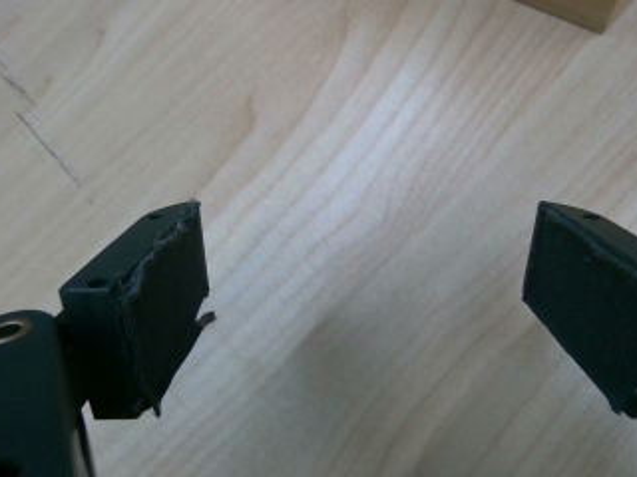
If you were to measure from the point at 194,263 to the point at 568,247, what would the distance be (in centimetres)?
7.1

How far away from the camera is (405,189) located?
0.434ft

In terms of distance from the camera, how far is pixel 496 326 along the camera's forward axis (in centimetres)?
11.1

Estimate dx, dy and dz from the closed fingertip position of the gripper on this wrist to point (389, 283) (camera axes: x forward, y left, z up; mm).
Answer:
(12, -6, -11)

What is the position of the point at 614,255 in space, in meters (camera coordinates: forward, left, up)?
(0.065, -0.046, -0.003)

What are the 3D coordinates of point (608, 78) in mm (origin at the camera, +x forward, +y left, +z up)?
(128, -89, 49)

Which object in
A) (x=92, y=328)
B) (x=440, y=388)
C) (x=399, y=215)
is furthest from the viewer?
(x=399, y=215)

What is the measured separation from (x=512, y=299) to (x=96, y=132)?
0.168m

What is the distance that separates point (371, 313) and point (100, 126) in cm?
13.7

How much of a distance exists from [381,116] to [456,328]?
0.243 feet

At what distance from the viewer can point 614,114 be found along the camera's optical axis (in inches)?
4.84

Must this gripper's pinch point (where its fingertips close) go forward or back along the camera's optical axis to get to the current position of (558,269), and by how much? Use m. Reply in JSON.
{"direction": "back", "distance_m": 0.033}

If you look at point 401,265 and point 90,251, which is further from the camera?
point 90,251

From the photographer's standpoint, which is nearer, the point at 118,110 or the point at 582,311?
the point at 582,311

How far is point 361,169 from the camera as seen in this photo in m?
0.139

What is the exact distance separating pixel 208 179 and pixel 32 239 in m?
0.073

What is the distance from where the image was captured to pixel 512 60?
0.455ft

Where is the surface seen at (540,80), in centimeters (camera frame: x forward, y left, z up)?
(13.3, -7.0, 5.0)

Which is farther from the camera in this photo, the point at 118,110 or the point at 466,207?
the point at 118,110

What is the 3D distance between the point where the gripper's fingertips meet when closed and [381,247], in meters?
0.017

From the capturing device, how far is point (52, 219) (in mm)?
168

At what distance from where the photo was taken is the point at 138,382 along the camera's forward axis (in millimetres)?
69

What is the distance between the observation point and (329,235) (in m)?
0.133

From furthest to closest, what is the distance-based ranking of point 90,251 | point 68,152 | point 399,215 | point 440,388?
1. point 68,152
2. point 90,251
3. point 399,215
4. point 440,388

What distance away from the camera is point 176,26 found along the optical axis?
0.192 m

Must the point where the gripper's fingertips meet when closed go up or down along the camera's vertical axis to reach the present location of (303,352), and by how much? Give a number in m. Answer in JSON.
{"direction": "down", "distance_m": 0.030}

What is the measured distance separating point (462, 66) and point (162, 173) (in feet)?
0.370
